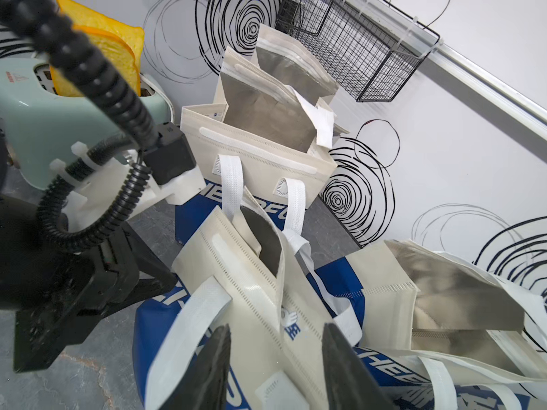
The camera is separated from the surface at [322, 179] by 312mm.
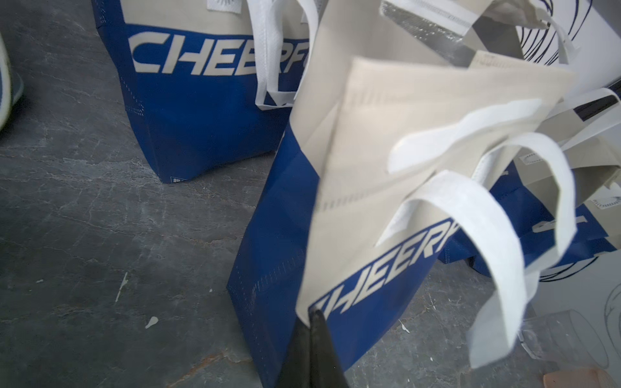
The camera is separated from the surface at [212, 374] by 211mm.
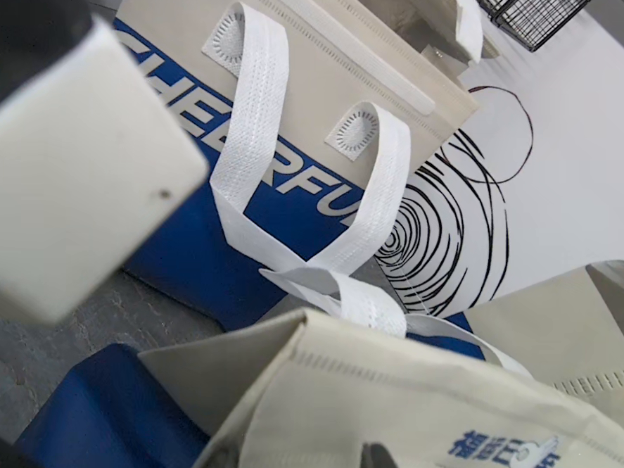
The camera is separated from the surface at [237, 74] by 255mm.
